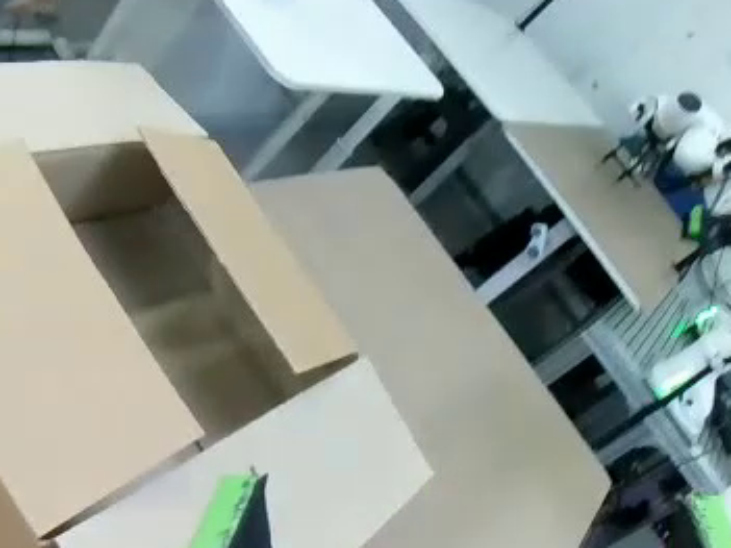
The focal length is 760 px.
Question: Depth to the surface at column 573, row 98, please.
(A) 303.1 in
(B) 101.1 in
(C) 58.4 in
(D) 175.1 in
Answer: (B)

Question: Camera distance of the surface at column 492, row 153?
(A) 52.7 in
(B) 133.1 in
(C) 83.7 in
(D) 33.1 in
Answer: (B)

Question: How far apart, point to point, are the surface at column 573, row 98 and the surface at column 136, row 190?
(A) 85.4 in
(B) 274.5 in
(C) 47.6 in
(D) 153.1 in
Answer: (A)

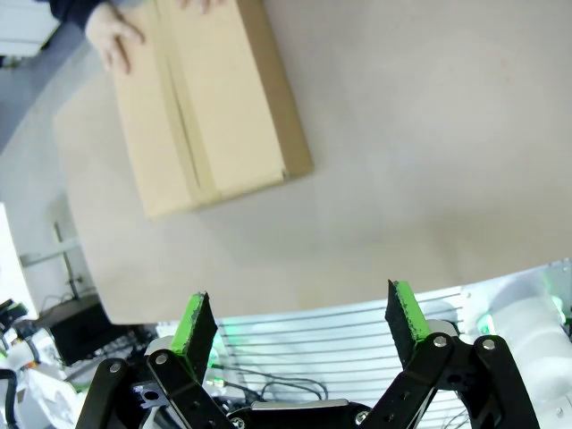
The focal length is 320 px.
Question: Depth to the box near column 210, row 107, please.
(A) 15.7 in
(B) 67.0 in
(C) 7.6 in
(D) 32.4 in
Answer: (A)

Question: Camera distance of the surface at column 120, row 134?
(A) 24.1 in
(B) 11.5 in
(C) 5.5 in
Answer: (A)

Question: How far apart, point to point, are the box near column 210, row 107 and the surface at column 120, row 134?
(A) 13.2 in
(B) 7.6 in
Answer: (A)

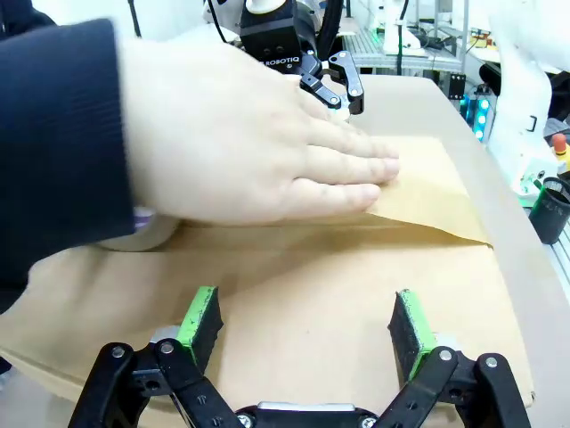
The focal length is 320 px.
Question: Depth to the lid near column 303, row 304, please.
(A) 6.3 in
(B) 24.0 in
(C) 46.8 in
(D) 12.3 in
Answer: (A)

Question: Camera distance of the surface at column 321, row 379?
(A) 5.1 in
(B) 10.8 in
(C) 7.4 in
Answer: (A)

Question: How far apart, point to point, are the surface at column 321, row 379 and the lid near column 303, row 304?
(A) 1.0 in
(B) 1.6 in
Answer: (B)

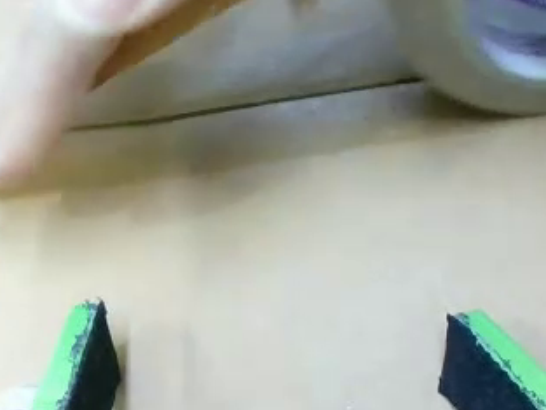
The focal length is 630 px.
Question: Depth to the surface at column 484, row 143, please.
(A) 11.1 in
(B) 6.8 in
Answer: (B)

Question: Camera distance of the surface at column 114, row 292?
(A) 10.7 in
(B) 6.6 in
Answer: (B)

Question: How far apart, point to point, are the surface at column 505, row 367 and the lid near column 274, row 255?
(A) 4.4 in
(B) 2.9 in
(C) 6.6 in
(D) 1.9 in
Answer: (B)

